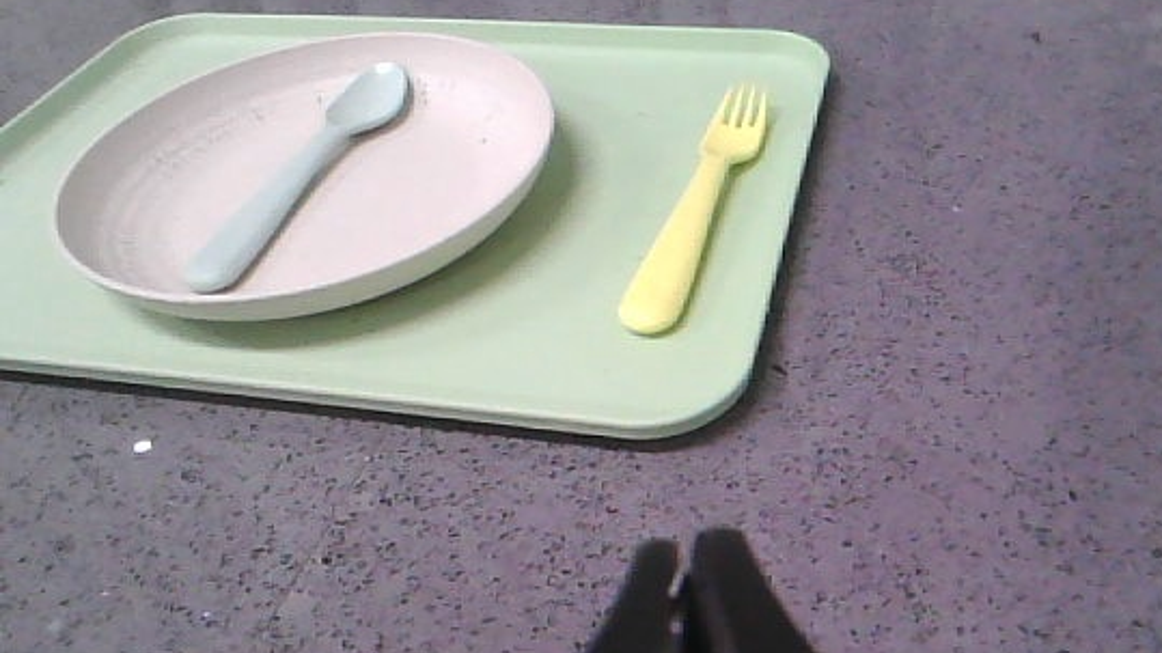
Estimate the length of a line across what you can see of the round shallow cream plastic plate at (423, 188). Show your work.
Actual size: about 19.3 cm
Edge pixels: (62, 246), (553, 112)
Size in the image = sqrt((553 - 62)^2 + (246 - 112)^2) = 509 px
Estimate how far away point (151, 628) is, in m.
0.301
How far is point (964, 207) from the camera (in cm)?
41.5
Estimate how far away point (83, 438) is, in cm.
36.1
